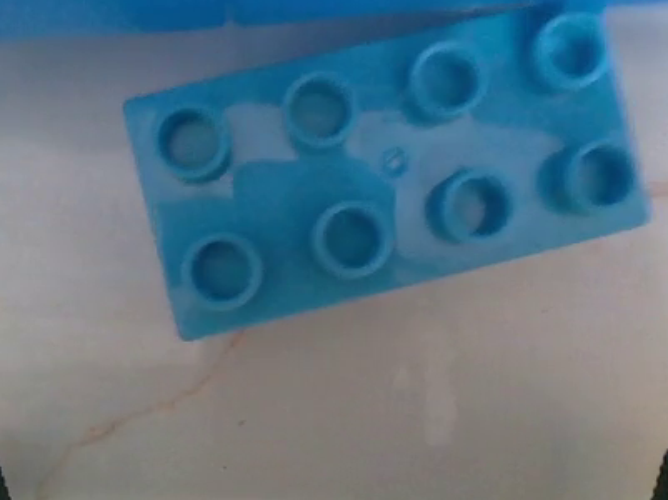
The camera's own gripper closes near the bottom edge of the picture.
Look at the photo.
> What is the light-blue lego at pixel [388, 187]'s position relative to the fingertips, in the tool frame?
Roughly 8 mm right, 42 mm up and 8 mm forward.
